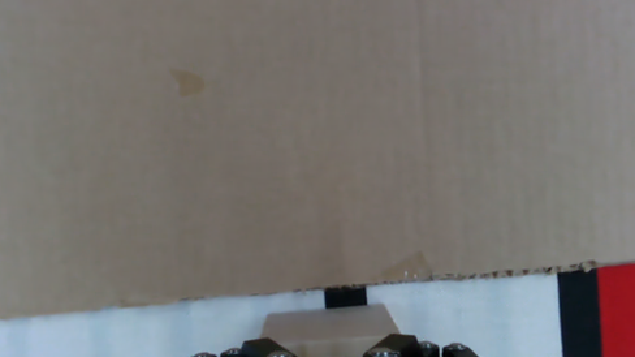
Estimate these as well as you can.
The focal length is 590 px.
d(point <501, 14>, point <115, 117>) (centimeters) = 19.4
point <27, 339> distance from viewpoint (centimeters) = 29.0
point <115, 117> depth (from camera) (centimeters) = 28.7
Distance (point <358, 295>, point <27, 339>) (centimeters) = 16.3
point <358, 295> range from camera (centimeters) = 29.2
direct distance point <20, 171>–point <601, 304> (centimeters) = 29.4
